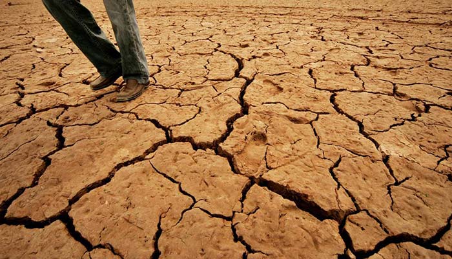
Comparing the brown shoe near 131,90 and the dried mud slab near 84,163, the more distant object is the brown shoe.
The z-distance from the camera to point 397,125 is 1.49 metres.
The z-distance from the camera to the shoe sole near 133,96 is 1.78 metres.
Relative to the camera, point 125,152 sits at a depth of 1.39 metres.
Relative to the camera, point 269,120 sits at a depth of 1.56 metres.
